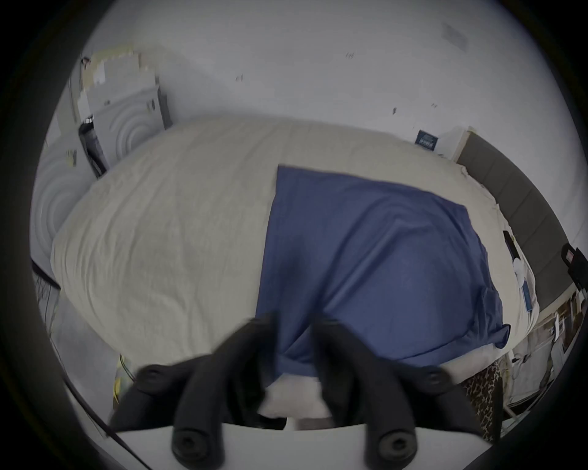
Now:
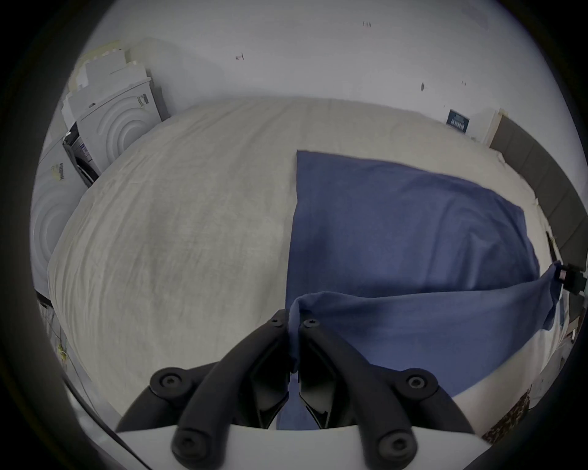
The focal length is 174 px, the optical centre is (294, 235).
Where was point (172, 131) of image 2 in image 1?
[180, 139]
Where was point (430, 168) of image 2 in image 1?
[376, 177]
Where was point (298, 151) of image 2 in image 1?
[279, 165]
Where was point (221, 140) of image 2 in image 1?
[225, 153]
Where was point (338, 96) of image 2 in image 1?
[319, 118]
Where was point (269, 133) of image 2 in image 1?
[261, 151]
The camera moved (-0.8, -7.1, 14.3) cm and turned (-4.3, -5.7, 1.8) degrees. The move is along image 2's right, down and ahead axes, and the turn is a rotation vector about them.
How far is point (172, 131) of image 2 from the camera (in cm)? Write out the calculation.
Same point in image 1: (180, 139)
Lens distortion: too large to triangulate
Depth ~ 47.9 cm
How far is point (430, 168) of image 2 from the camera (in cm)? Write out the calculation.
Same point in image 1: (376, 177)
Lens distortion: too large to triangulate
Depth ~ 27.9 cm
